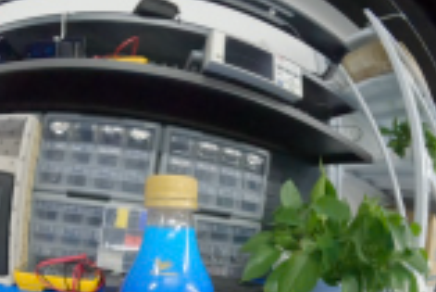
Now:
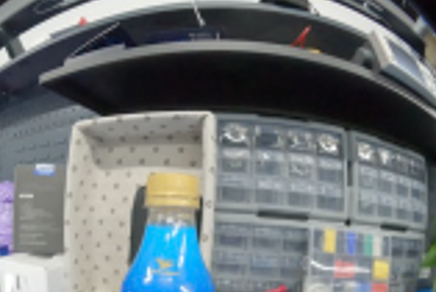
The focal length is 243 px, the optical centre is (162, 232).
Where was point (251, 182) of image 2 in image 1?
[65, 168]
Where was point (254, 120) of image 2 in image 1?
[76, 119]
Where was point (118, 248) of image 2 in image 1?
out of view
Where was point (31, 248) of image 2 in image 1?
out of view
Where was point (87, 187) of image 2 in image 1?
out of view
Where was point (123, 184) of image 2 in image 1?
out of view
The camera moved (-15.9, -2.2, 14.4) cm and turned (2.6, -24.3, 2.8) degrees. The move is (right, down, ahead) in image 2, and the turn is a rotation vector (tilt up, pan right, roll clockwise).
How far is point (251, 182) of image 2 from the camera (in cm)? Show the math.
Same point in image 1: (65, 168)
Lens distortion: too large to triangulate
Depth by eye: about 41.3 cm
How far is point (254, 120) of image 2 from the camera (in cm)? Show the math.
Same point in image 1: (76, 119)
Lens distortion: too large to triangulate
Depth by eye: about 39.5 cm
